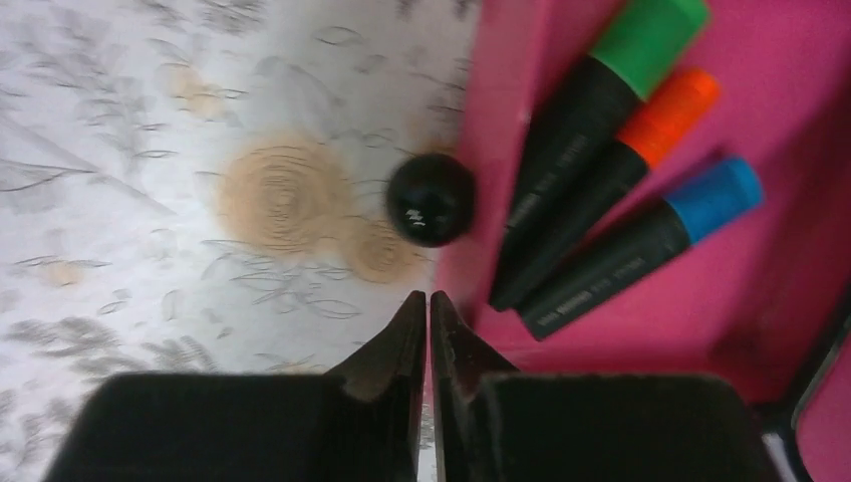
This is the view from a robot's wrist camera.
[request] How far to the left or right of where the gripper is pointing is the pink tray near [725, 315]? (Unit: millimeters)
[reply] 150 mm to the right
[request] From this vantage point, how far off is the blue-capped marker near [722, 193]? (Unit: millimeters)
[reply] 168 mm
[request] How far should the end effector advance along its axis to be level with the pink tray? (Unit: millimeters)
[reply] 31 mm
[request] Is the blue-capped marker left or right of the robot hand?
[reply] Right
